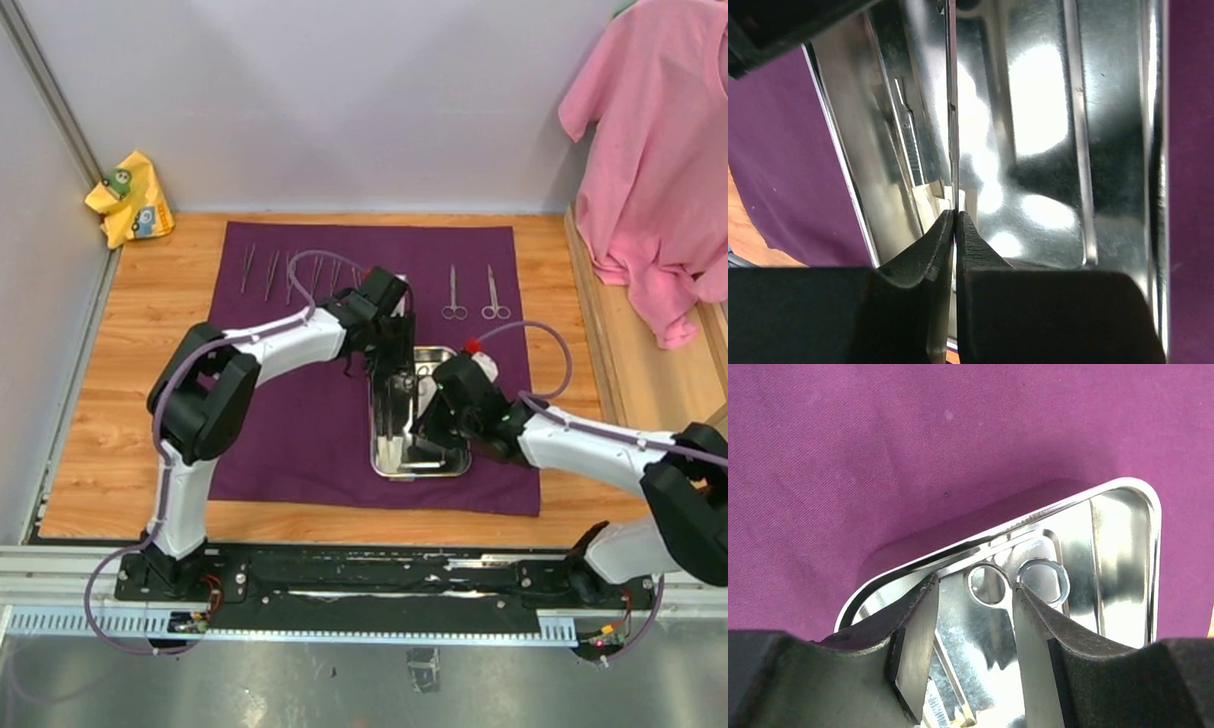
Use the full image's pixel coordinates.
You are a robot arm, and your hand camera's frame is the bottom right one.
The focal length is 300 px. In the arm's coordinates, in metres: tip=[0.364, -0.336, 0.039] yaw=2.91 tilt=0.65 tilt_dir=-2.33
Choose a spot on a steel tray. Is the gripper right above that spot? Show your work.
Steel tray: at (1138, 489)
Where the gripper would land: (964, 574)
Gap right in the picture ≈ 0.069 m
Gap up in the picture ≈ 0.049 m
Picture right, in the arm's axes = (cos(yaw), sin(yaw)) = (cos(2.91), sin(2.91)) = (-0.973, 0.230)
Picture up, in the arm's axes = (-sin(yaw), cos(yaw)) = (-0.230, -0.973)
Move = gap right × picture right + gap up × picture up = 0.069 × (-0.973, 0.230) + 0.049 × (-0.230, -0.973) = (-0.078, -0.032) m
Goal = tip + move = (0.364, -0.336) + (-0.078, -0.032) = (0.286, -0.368) m
Distance to move = √((-0.078)² + (-0.032)²) = 0.084 m
Lined up (within 0.02 m)? 0.084 ≥ 0.02, so no
